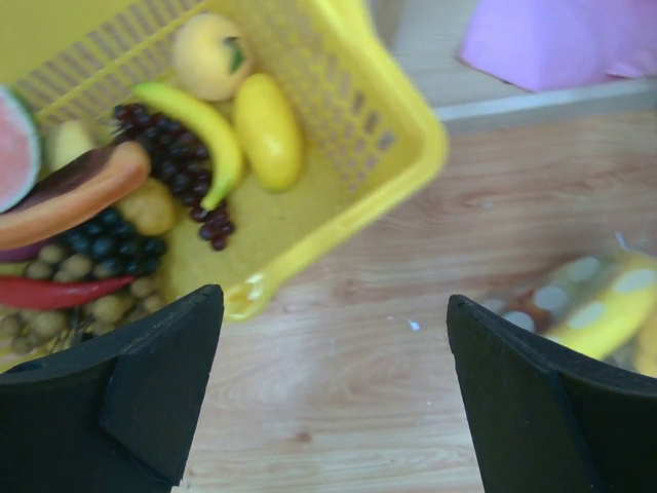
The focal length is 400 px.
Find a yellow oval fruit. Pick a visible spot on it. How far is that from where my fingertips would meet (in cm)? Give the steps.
Where the fingertips would meet: pixel (332, 300), depth ~ 14.9 cm
Yellow oval fruit: pixel (269, 128), depth ~ 39.8 cm
Ahead = object depth - fingertip depth = 39.8 - 14.9 = 24.9 cm
Right of the fingertips ~ -6.4 cm
Down from the fingertips ~ -13.9 cm
Distance = sqrt(ahead**2 + right**2 + down**2) = sqrt(24.9**2 + (-6.4)**2 + (-13.9)**2) = 29.2 cm
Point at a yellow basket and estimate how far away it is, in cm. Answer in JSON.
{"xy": [400, 134], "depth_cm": 23.6}
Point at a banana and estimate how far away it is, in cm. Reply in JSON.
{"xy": [200, 123], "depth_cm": 42.1}
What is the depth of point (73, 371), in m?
0.07
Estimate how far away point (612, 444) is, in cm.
6.0
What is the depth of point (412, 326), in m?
0.45
